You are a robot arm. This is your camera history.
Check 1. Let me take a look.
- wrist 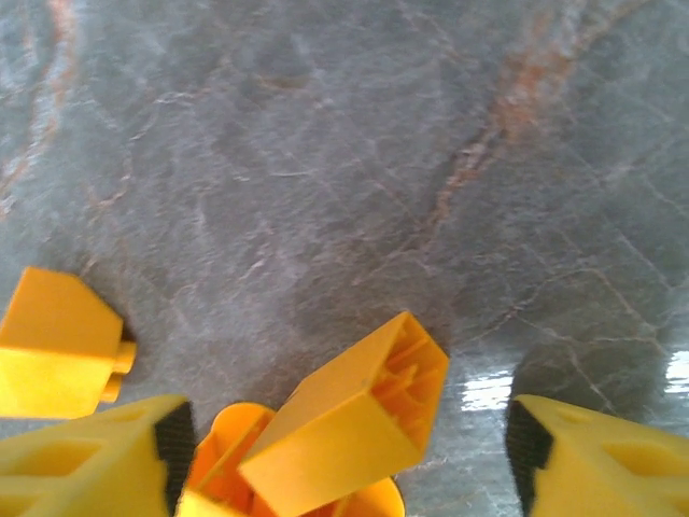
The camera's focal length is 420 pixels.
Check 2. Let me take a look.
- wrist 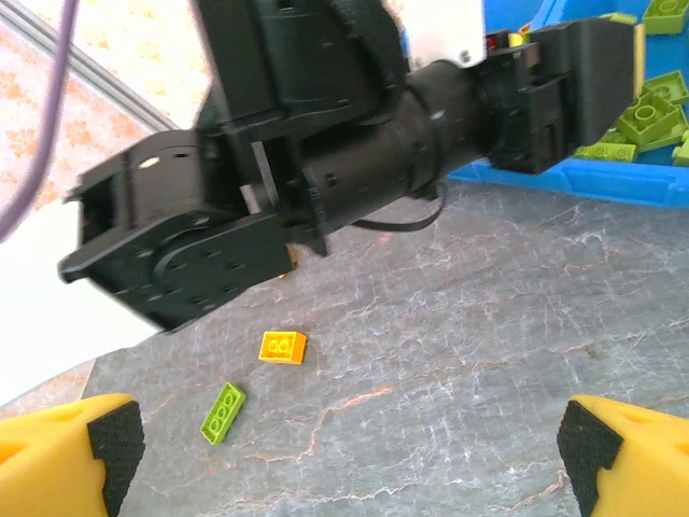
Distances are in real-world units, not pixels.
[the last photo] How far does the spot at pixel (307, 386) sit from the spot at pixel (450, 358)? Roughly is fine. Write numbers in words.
sixteen centimetres
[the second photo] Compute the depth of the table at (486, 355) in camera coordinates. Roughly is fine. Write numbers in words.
thirty-six centimetres
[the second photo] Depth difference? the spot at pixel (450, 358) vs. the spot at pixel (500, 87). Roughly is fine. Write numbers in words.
eighteen centimetres
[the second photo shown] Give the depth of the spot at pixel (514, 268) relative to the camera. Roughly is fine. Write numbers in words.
thirty-eight centimetres
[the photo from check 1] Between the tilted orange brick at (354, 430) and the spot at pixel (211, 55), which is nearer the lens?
the tilted orange brick at (354, 430)
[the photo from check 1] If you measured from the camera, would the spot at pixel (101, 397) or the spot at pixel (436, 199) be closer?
the spot at pixel (436, 199)
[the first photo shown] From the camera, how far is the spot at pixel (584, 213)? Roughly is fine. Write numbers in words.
eight centimetres
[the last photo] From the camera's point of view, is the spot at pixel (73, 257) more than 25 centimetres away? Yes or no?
no
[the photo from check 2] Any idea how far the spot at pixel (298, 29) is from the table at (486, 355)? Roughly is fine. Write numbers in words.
thirty-one centimetres
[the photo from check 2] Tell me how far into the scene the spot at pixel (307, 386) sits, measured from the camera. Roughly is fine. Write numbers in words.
forty-five centimetres
